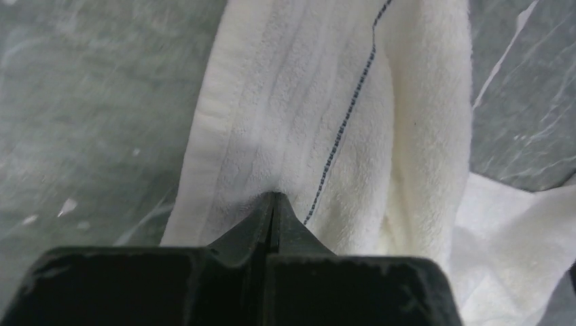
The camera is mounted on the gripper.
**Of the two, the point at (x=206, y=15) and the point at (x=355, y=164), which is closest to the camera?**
The point at (x=206, y=15)

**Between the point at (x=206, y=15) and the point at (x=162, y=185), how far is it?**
Approximately 7.2 cm

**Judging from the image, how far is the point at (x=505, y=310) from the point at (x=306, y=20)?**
Approximately 26.8 cm

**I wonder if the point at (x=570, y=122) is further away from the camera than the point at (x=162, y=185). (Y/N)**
Y

